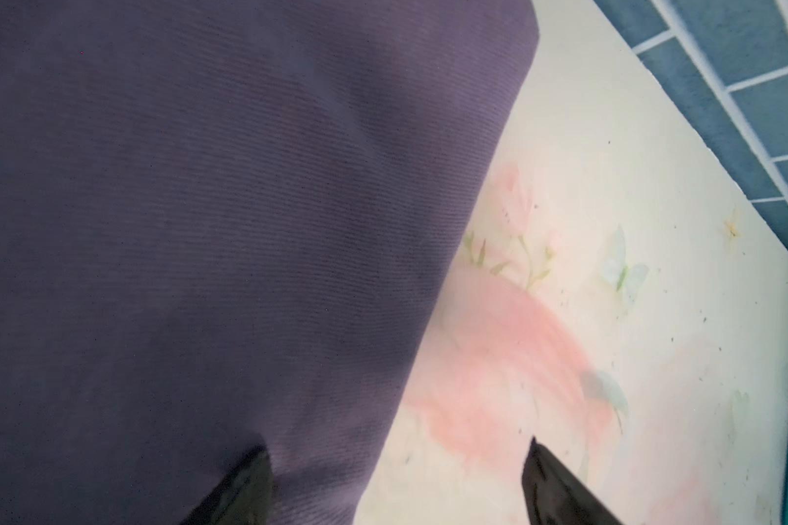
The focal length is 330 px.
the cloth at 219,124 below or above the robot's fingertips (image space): above
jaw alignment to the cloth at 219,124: 4.7 centimetres left and 7.8 centimetres up
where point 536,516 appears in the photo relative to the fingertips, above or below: below
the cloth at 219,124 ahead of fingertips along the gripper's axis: 2.7 centimetres
